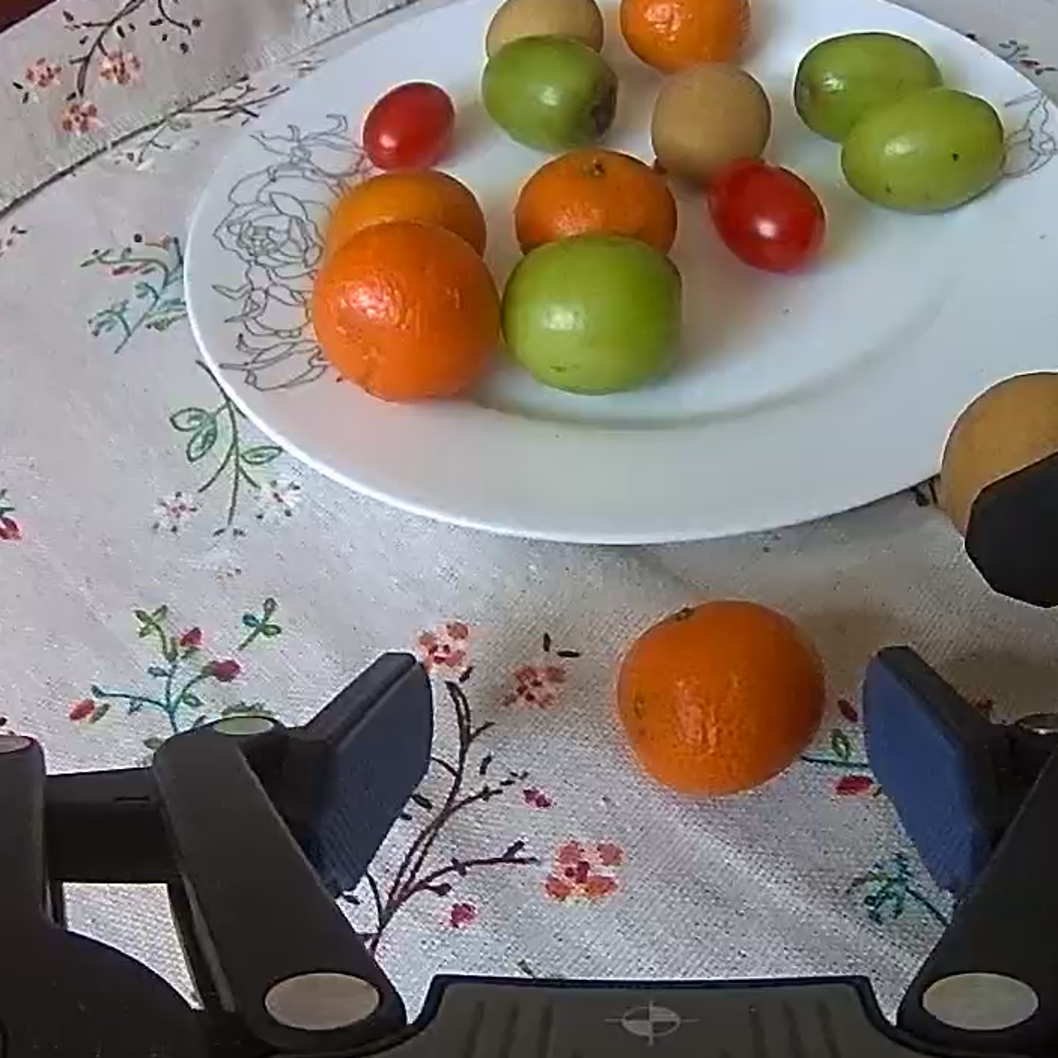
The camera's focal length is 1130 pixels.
In this photo, the way the cherry tomato at <766, 215> must go, left or right, to reach the green fruit at <590, 310> is left.
In this photo, the way the white plate at <816, 392> must go, left or right, to reach the green fruit at <590, 310> is left.
In this shot, the vertical image direction of the cherry tomato at <766, 215> with respect to the white plate at <816, 392> is up.
